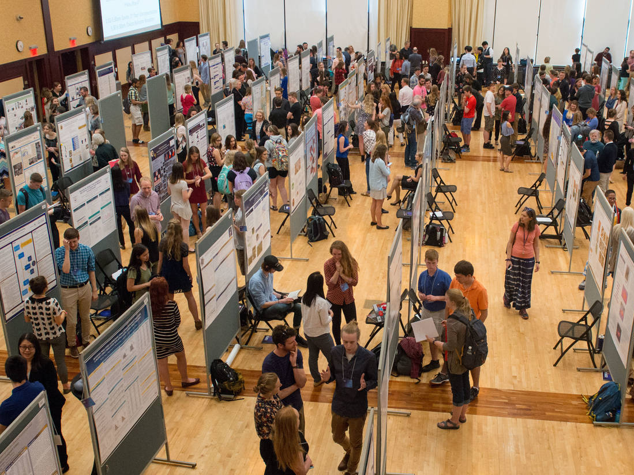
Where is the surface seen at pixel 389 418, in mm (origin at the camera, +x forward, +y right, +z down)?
(6682, 664, 1661)

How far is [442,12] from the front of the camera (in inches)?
948

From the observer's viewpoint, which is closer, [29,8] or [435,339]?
[435,339]

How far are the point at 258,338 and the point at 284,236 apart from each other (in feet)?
10.5

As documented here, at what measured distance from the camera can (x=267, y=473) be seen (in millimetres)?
4852

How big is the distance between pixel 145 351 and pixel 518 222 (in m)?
4.35

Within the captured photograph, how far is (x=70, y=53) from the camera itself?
19.9 m

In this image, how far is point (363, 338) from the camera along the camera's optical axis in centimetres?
789

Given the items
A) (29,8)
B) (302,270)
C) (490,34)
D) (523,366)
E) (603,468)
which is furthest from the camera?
(490,34)

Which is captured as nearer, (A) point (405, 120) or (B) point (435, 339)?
(B) point (435, 339)

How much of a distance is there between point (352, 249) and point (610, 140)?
4.37 meters

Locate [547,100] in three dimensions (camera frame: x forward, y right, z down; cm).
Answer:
(1327, 425, -254)

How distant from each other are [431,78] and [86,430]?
1528 cm

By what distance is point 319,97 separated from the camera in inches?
578

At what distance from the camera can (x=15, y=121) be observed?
13491 millimetres

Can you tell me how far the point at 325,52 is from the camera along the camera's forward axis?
23.6 m

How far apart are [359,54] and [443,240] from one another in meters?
12.5

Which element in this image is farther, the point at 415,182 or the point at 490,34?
the point at 490,34

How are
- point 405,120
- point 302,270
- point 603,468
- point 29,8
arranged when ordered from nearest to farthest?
1. point 603,468
2. point 302,270
3. point 405,120
4. point 29,8

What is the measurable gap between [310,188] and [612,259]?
486cm

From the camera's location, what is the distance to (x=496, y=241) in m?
10.6

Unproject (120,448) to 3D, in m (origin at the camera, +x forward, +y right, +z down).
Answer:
(5.10, -1.34, 1.44)

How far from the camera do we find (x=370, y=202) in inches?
498
